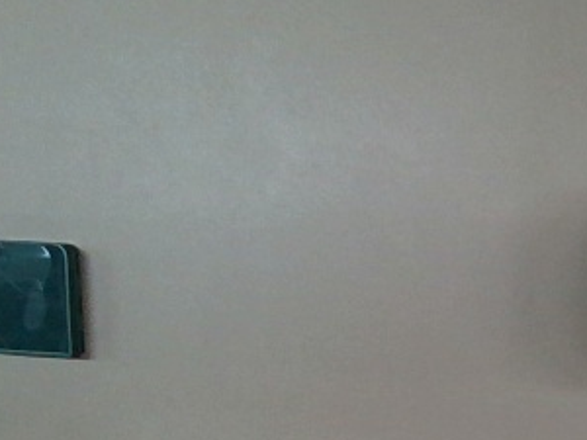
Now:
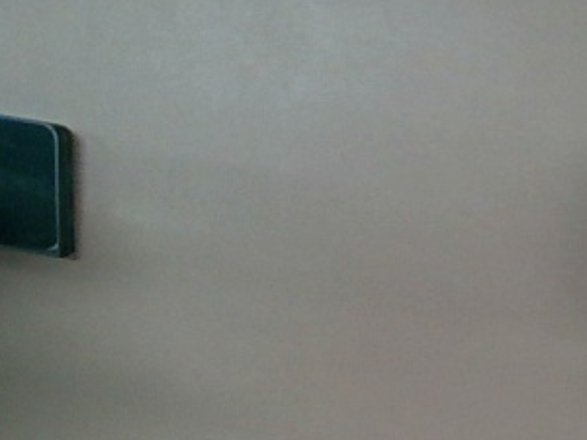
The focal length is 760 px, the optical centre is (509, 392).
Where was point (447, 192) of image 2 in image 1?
[407, 266]
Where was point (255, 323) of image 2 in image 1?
[248, 399]
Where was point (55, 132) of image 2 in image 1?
[65, 250]
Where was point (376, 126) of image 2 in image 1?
[341, 216]
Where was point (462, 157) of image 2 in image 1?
[418, 235]
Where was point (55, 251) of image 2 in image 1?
[68, 353]
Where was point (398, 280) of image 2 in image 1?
[372, 348]
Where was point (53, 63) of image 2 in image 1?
[61, 193]
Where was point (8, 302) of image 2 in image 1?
[28, 403]
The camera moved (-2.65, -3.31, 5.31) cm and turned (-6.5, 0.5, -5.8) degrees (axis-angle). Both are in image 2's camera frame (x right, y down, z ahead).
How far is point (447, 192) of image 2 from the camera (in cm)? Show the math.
Same point in image 1: (407, 266)
Lens distortion: small
Corrected for the turn = (407, 266) rotated by (6.5, -0.5, 5.8) degrees = (416, 165)
Parallax in x = 416 - 447 = -31 px
Pixels from centre = 416 - 509 = -93 px
Depth = (focal length * move right - pixels from centre * move ahead) / parallax = (760 * (-2.65) - (-93) * 5.31) / (-31) = (-2014 - (-493.83)) / (-31) = -1520.17 / (-31) = 49.0 cm
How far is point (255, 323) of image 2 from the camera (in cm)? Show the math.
Same point in image 1: (248, 399)
Lens distortion: small
Corrected for the turn = (248, 399) rotated by (6.5, -0.5, 5.8) degrees = (244, 285)
Parallax in y = 285 - 323 = -38 px
Pixels from centre = 285 - 392 = -107 px
Depth = (focal length * move down - pixels from centre * move ahead) / parallax = (760 * (-3.31) - (-107) * 5.31) / (-38) = (-2515.6 - (-568.17)) / (-38) = -1947.43 / (-38) = 51.2 cm
